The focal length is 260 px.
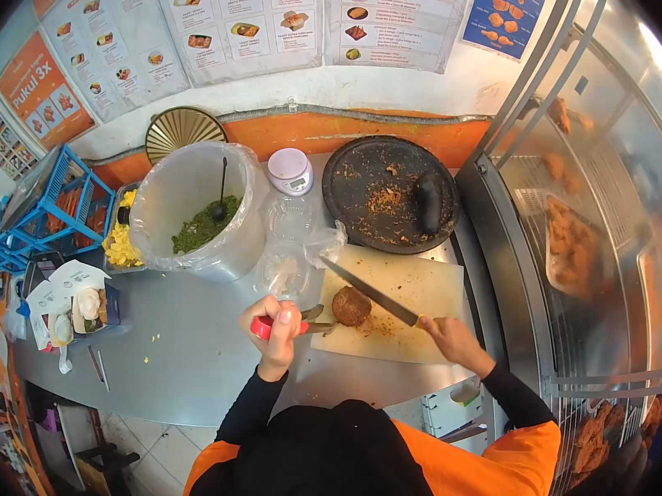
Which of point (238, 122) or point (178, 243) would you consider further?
point (238, 122)

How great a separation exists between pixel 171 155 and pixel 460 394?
138.0cm

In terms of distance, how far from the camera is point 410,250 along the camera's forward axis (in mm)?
551

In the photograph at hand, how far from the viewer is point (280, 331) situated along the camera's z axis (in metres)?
0.247

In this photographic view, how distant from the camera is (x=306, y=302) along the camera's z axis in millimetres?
540

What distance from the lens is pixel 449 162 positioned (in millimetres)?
832

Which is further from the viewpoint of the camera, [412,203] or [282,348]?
[412,203]

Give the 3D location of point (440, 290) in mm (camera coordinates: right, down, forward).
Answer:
(260, 102, 561)

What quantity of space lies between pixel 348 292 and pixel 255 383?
27.8cm

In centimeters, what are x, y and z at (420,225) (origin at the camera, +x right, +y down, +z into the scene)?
(21.6, -5.5, 58.5)

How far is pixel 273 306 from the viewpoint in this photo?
0.864 ft

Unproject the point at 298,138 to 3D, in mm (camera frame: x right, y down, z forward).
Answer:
(-89, -310, 669)

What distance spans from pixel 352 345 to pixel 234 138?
60.0 cm

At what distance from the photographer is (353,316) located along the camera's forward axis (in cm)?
51.9

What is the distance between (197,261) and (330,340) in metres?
0.318

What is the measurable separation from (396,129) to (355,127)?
4.80 inches

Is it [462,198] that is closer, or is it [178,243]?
[178,243]

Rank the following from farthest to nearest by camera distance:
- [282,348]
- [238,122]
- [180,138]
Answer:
[238,122], [180,138], [282,348]

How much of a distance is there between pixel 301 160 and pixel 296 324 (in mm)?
491

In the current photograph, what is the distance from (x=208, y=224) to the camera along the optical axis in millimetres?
602

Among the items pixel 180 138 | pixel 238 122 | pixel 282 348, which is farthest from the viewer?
pixel 238 122

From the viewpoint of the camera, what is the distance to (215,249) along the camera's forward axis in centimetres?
37.1

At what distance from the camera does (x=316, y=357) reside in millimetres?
515
